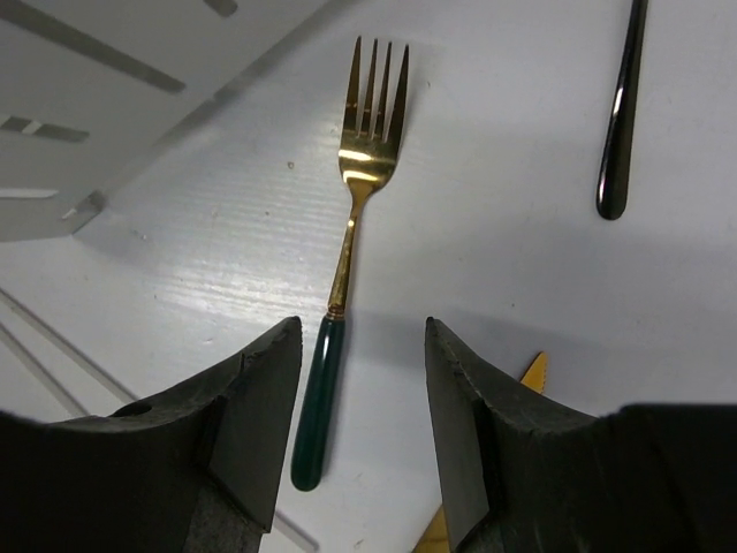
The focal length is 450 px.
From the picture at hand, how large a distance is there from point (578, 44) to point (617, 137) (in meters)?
0.038

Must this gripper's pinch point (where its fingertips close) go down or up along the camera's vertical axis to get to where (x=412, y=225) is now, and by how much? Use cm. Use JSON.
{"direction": "up", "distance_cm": 3.9}

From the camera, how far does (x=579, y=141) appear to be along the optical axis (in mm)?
176

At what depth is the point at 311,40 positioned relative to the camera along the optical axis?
180 mm

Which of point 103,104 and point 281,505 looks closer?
point 103,104

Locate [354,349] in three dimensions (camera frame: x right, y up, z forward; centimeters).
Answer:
(-1.1, -3.3, 20.0)

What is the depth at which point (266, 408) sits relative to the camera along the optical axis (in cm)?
10.5

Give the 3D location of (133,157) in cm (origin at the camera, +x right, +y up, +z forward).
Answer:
(-9.4, 4.5, 17.3)

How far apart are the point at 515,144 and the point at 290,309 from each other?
4.58 inches

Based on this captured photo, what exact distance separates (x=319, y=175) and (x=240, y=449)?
0.417ft

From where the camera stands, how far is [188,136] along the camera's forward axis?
0.192 m

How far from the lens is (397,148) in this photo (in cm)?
18.2

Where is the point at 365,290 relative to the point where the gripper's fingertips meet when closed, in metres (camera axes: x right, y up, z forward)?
(0.000, 0.011, 0.046)

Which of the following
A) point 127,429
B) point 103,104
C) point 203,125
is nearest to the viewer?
point 127,429

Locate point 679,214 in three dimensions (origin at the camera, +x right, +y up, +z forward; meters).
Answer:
(0.119, 0.023, 0.177)

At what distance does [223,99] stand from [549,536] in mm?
191

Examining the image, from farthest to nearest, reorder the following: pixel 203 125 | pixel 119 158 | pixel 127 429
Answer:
pixel 203 125 → pixel 119 158 → pixel 127 429

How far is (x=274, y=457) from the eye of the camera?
0.370ft

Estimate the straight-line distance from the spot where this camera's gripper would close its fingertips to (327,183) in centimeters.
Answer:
7.1

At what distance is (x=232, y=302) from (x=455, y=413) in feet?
0.459

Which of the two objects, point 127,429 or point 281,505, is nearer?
point 127,429

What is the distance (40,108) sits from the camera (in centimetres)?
11.9

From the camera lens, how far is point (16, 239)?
174 millimetres

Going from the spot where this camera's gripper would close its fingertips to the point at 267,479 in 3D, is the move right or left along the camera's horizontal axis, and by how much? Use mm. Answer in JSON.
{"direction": "left", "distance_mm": 21}

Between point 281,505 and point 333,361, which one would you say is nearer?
point 333,361

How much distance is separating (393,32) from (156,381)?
187 millimetres

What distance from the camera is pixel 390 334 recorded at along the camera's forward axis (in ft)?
0.646
